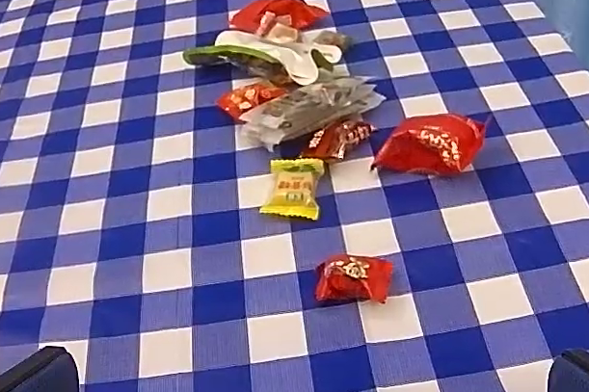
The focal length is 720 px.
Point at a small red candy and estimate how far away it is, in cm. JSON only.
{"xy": [352, 277], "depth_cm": 34.6}
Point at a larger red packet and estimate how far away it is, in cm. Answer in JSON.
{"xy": [429, 143], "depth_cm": 40.1}
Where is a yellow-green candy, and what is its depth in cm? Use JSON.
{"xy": [294, 189], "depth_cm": 40.7}
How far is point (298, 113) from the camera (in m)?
0.43
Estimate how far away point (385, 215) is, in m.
0.40
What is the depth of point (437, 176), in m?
0.42
